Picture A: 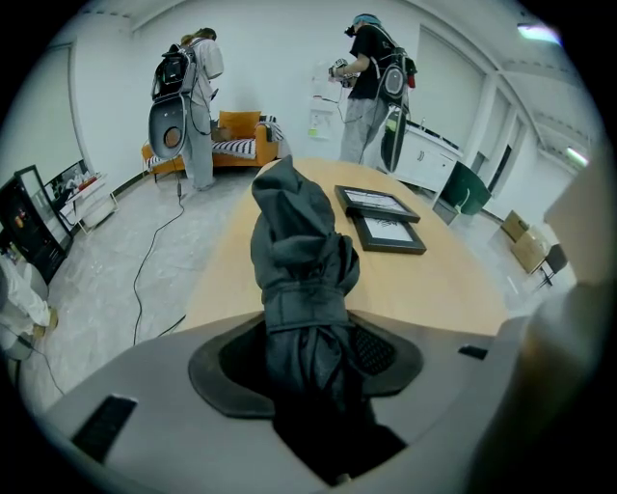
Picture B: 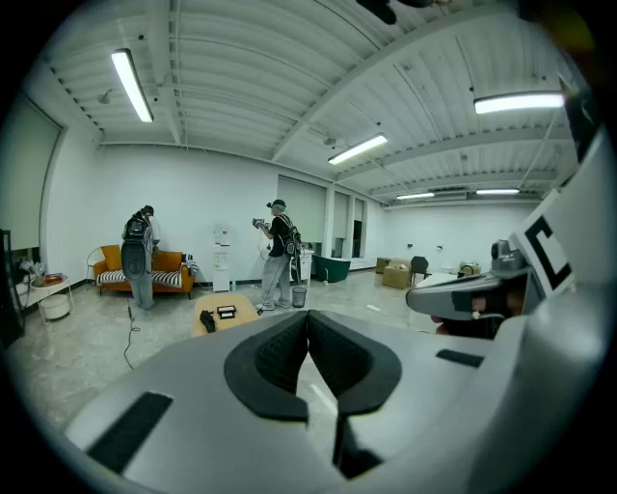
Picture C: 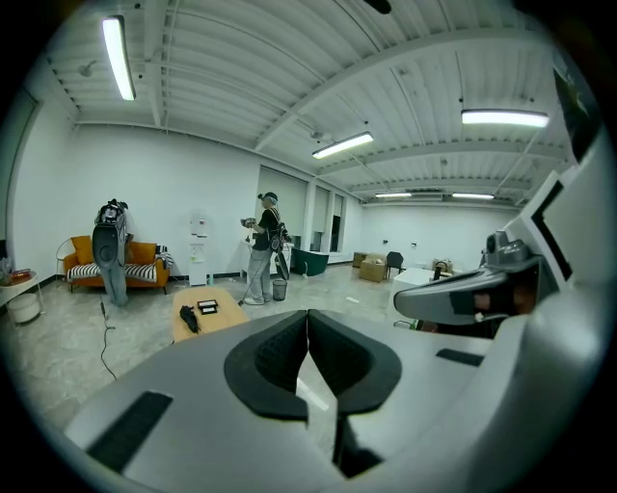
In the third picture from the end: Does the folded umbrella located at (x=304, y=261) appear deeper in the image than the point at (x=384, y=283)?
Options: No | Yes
No
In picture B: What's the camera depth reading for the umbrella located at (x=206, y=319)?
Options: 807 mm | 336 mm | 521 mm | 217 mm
807 mm
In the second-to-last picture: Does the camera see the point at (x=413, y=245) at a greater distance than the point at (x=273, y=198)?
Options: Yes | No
Yes
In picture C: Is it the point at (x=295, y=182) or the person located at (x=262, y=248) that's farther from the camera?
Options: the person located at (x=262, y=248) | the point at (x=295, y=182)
the point at (x=295, y=182)
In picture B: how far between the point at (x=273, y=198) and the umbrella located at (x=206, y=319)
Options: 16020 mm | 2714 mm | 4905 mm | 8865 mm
2714 mm
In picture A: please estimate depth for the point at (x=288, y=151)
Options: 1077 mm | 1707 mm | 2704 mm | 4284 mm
1707 mm
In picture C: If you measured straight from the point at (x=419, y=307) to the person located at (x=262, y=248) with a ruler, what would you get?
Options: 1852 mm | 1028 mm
1852 mm
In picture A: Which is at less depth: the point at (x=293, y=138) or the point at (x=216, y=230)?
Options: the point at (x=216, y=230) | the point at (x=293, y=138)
the point at (x=216, y=230)
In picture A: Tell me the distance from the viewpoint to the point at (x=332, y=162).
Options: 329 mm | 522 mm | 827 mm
522 mm
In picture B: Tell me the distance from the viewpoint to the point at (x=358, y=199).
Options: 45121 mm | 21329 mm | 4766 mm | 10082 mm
4766 mm
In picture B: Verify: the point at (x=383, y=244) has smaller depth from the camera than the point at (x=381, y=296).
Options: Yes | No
No
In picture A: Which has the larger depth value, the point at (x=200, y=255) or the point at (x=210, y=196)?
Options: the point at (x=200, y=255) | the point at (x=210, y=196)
the point at (x=210, y=196)
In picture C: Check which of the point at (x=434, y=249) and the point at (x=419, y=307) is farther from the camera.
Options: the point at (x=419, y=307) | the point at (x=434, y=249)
the point at (x=434, y=249)
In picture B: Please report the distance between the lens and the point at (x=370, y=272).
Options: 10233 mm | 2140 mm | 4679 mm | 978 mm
4679 mm
